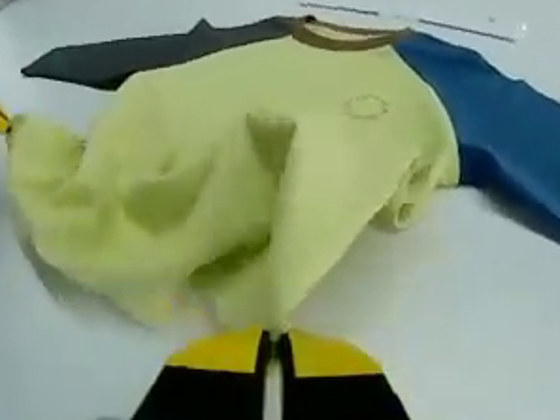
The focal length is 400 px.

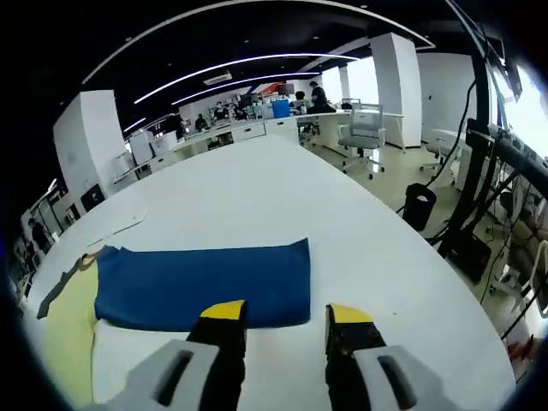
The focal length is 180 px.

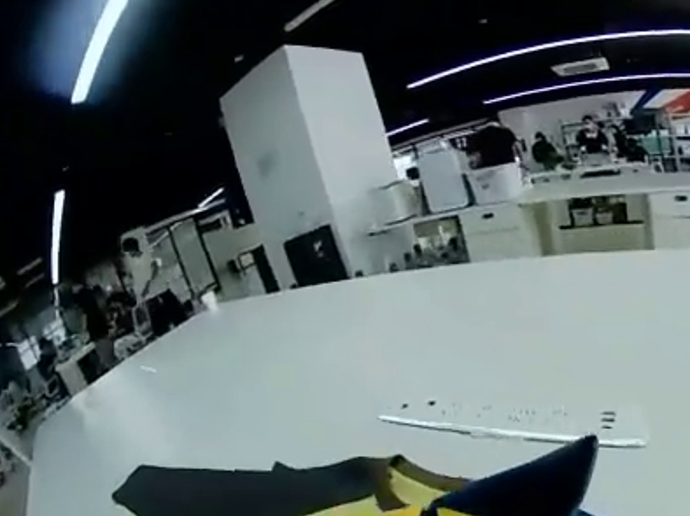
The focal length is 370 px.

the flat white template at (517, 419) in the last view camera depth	31.0 centimeters
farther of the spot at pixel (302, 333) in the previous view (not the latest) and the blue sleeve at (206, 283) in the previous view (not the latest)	The blue sleeve at (206, 283) in the previous view (not the latest)
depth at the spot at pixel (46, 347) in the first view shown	18.8 centimeters
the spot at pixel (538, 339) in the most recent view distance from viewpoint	44.1 centimeters
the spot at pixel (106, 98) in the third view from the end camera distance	37.6 centimeters
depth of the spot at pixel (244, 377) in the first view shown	8.9 centimeters
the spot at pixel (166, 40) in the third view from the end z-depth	45.9 centimeters
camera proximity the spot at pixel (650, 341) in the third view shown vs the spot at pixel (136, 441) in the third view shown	The spot at pixel (650, 341) in the third view shown
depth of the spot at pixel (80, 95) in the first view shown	39.6 centimeters
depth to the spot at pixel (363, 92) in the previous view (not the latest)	384.4 centimeters
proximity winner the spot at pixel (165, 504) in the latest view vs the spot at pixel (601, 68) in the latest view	The spot at pixel (165, 504) in the latest view
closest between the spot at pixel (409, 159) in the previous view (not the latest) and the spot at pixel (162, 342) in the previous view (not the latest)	The spot at pixel (162, 342) in the previous view (not the latest)
